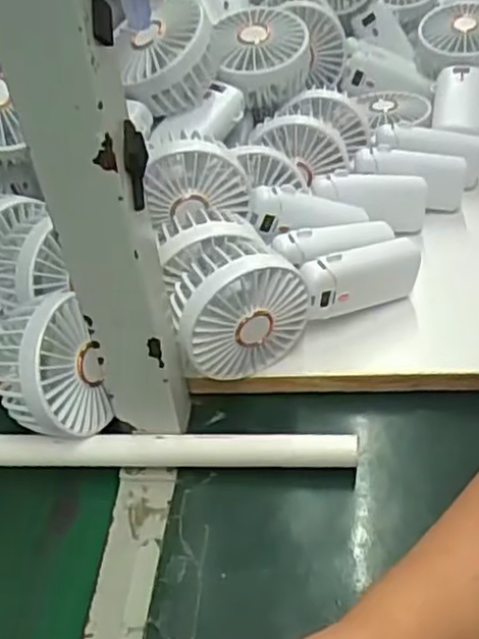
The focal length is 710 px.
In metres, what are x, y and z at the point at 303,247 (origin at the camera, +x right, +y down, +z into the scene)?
(0.045, -0.049, 0.498)

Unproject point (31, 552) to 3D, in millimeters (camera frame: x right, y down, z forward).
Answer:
(-122, 138, 419)

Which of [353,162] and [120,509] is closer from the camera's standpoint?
[120,509]

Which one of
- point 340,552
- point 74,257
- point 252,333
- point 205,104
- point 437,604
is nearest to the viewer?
point 437,604

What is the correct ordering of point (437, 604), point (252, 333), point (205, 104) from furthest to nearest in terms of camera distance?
point (205, 104) → point (252, 333) → point (437, 604)

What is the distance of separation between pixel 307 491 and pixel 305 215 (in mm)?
203

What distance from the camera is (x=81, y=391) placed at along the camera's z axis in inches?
17.37

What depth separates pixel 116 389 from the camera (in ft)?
1.414

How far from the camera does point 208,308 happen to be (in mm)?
424

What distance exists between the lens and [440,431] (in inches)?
18.10

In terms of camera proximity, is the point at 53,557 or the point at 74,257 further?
the point at 53,557

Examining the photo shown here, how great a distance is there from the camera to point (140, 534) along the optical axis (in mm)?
424

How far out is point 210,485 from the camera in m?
0.441

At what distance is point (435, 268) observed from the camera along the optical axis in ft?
1.812

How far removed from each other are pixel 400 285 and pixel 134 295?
215mm

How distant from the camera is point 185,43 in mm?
525

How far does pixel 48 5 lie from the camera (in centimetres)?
28.4

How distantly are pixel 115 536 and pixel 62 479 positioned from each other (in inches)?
2.10

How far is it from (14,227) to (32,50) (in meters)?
0.215

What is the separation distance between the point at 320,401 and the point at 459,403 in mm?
95

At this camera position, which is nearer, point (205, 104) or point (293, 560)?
point (293, 560)

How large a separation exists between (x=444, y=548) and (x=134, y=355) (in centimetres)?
19.8

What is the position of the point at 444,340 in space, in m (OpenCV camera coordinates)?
(0.143, 0.015, 0.485)
